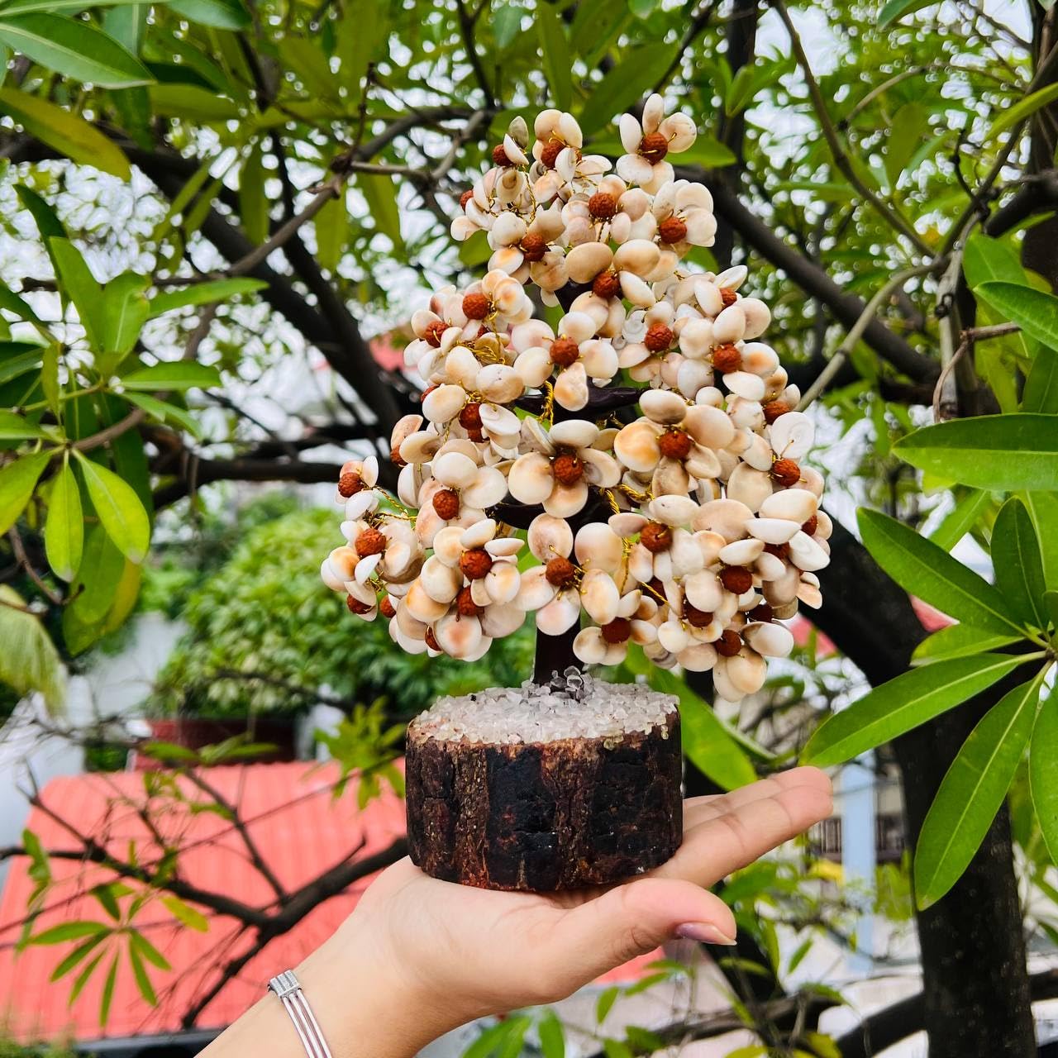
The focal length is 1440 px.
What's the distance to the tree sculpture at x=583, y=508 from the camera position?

524 millimeters

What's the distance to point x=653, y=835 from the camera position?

540 millimeters

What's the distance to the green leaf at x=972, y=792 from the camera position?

519 millimeters

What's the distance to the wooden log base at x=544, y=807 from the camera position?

522 millimeters

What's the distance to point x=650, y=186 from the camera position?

539 millimeters

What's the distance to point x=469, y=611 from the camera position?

508 millimeters

